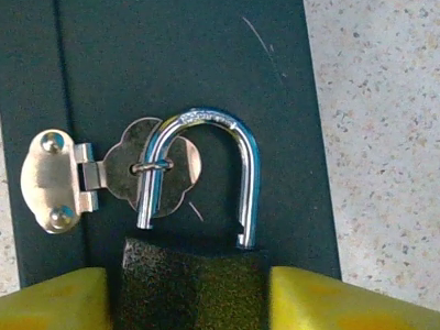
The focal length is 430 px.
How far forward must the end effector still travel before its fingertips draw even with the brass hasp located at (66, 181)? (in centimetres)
Roughly 1.1 cm ahead of the tips.

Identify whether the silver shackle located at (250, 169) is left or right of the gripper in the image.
Should be right.

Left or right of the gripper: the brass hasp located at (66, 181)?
Going by the photo, left.

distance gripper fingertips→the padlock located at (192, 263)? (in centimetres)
The padlock located at (192, 263) is 0.8 cm away.

